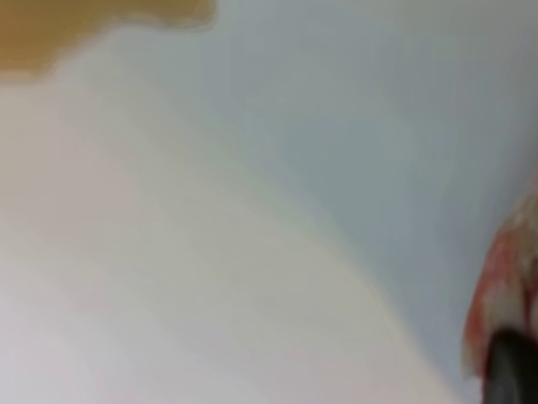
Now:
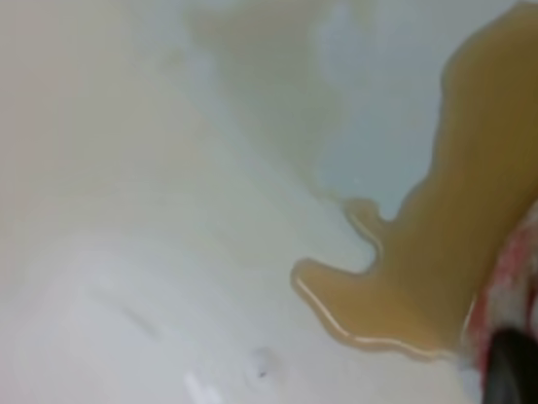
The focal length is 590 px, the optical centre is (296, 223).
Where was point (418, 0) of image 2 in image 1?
out of view
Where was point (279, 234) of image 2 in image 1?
out of view
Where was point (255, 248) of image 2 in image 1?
out of view
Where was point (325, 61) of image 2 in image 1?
out of view
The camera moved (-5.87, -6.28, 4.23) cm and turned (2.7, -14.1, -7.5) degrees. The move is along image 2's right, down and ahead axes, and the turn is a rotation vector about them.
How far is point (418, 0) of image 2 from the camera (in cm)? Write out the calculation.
In image 1: out of view, so can't triangulate
Estimated depth ~ 12.9 cm
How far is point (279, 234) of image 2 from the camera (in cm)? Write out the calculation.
In image 1: out of view, so can't triangulate
Estimated depth ~ 14.8 cm
